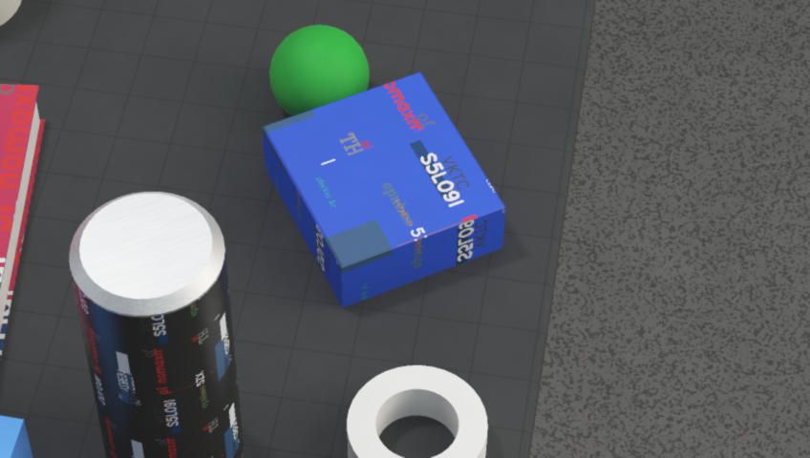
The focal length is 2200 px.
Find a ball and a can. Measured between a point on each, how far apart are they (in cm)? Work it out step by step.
Ball: pixel (317, 69), depth ≈ 92.3 cm
Can: pixel (158, 328), depth ≈ 74.1 cm
Gap in the image plane ≈ 11.1 cm
Depth gap = 92.3 - 74.1 = 18.2 cm
Distance = sqrt(gap in the image plane^2 + depth gap^2) = sqrt(11.1^2 + 18.2^2) = 21.3 cm
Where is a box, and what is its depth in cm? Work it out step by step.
Location: (383, 188)
Edge pixels: (351, 96), (419, 278)
Apparent size = sqrt((419 - 351)^2 + (278 - 96)^2) = 194 px
Real size ≈ 8.5 cm
Depth = focal length * real size / apparent size = 2200 * 8.5 / 194 = 96.4 cm
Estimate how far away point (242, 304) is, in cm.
89.7
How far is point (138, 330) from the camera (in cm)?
74.1
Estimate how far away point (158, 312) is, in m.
0.735
